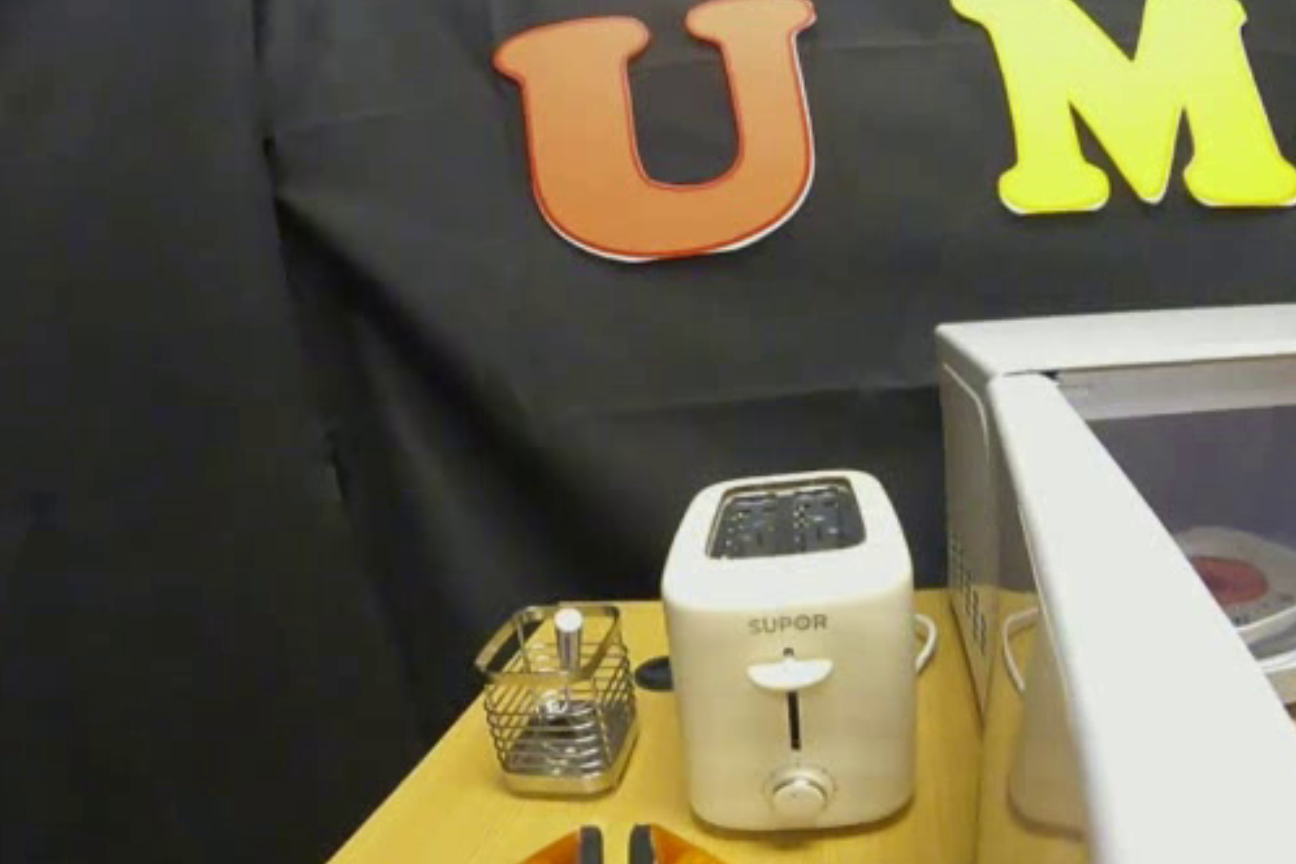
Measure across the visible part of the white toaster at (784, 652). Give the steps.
Real size ≈ 11.2 cm
Edges: (673, 663), (917, 641)
Size in the image = √((917 − 673)² + (663 − 641)²) = 245 px
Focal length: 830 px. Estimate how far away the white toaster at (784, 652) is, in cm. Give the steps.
Depth = focal length × real size ÷ size in the image = 830 × 11.2 ÷ 245 = 37.9 cm
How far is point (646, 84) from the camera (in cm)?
69.1
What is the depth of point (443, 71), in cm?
69.6
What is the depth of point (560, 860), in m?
0.126
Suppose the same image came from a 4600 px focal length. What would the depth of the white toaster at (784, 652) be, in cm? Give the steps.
Depth = focal length × real size ÷ size in the image = 4600 × 11.2 ÷ 245 = 210.3 cm
